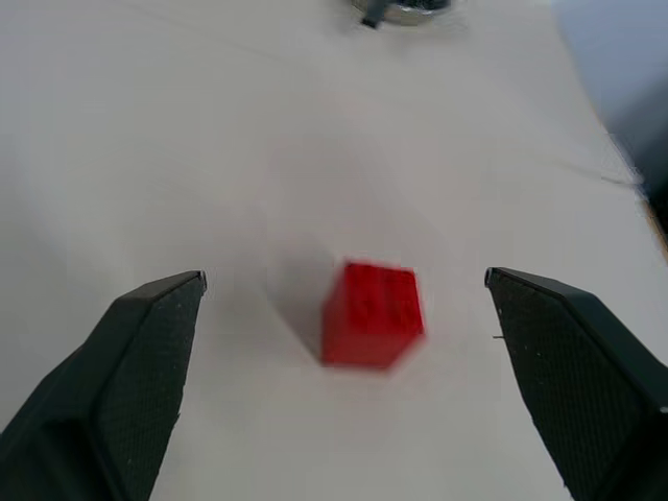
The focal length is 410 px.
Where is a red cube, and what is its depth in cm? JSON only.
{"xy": [373, 313], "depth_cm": 15.5}
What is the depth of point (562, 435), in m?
0.073
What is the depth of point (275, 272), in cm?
19.6
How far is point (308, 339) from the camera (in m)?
0.178
